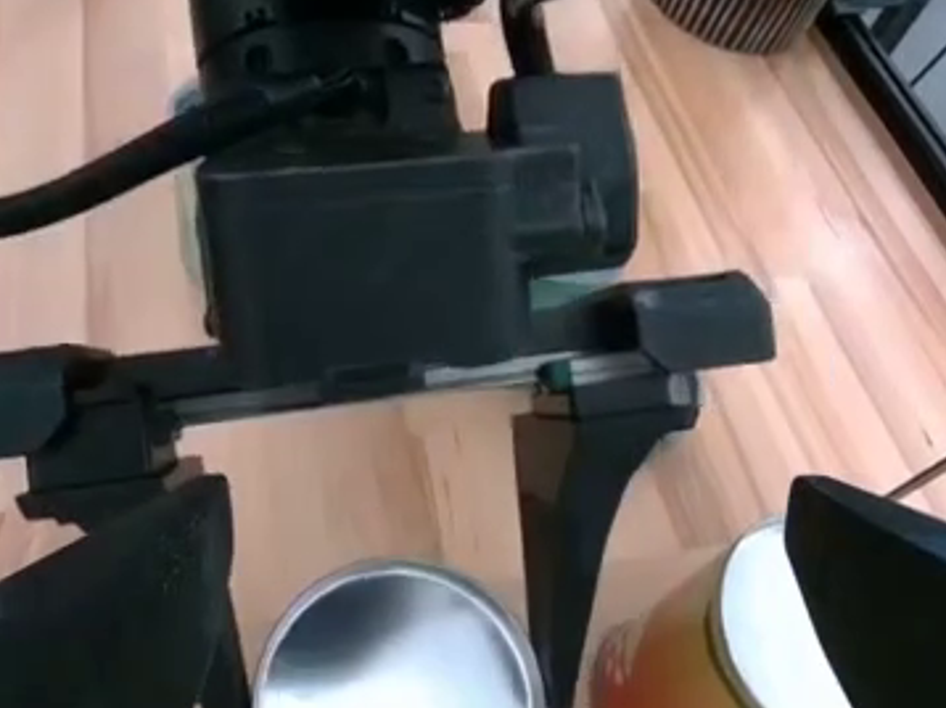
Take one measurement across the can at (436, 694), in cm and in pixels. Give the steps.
True size ≈ 6.7 cm
Endpoints: (257, 694), (540, 694)
Size in pixels = 540 − 257 = 283 px
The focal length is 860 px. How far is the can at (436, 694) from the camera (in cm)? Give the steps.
Distance = focal length × true size ÷ size in pixels = 860 × 6.7 ÷ 283 = 20.4 cm
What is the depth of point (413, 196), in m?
0.12
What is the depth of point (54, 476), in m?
0.17
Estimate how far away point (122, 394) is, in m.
0.17
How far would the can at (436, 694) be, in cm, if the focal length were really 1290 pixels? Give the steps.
Distance = focal length × true size ÷ size in pixels = 1290 × 6.7 ÷ 283 = 30.5 cm
